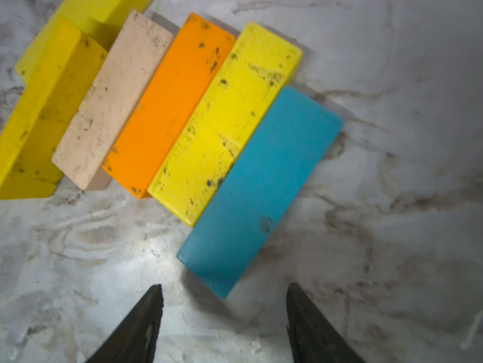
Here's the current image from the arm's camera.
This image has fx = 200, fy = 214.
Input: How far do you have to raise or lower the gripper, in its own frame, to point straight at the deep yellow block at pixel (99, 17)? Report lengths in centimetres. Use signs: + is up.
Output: 11.2
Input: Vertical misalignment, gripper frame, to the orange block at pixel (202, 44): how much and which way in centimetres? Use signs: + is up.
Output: 9.8
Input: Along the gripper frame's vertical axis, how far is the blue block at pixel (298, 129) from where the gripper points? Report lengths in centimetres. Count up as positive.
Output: 6.7
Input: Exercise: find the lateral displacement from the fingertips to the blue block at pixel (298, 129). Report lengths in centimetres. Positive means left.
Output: -3.1
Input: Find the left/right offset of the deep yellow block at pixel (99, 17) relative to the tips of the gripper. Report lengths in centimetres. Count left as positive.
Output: 6.9
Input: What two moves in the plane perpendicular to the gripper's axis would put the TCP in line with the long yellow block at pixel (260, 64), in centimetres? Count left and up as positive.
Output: (-1.5, 9.0)
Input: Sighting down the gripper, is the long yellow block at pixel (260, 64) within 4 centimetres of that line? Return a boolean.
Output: False
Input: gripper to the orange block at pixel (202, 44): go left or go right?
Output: left
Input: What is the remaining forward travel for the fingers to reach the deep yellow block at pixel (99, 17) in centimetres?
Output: 7.1
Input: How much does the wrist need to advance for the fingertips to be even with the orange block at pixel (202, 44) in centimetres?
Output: 5.1
